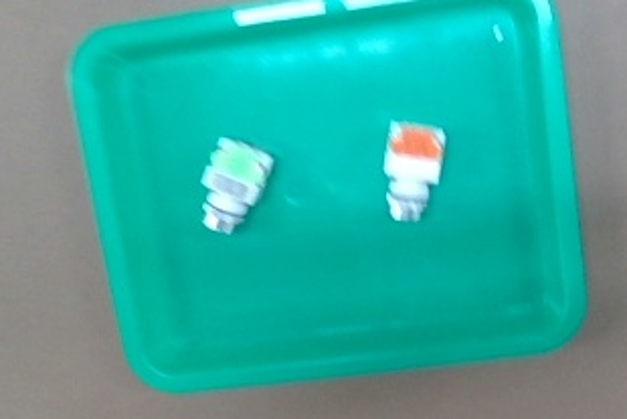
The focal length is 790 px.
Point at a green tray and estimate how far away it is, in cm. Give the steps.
Pixel: (324, 288)
Opposite edges: (97, 221), (569, 150)
Apparent span = √((569 - 97)² + (221 - 150)²) = 477 px
Physical span ≈ 33.0 cm
Distance from the camera = focal length × physical span / apparent span = 790 × 33.0 / 477 = 54.7 cm
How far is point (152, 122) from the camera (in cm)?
56.4
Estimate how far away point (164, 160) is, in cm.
56.8
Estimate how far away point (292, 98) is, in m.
0.555
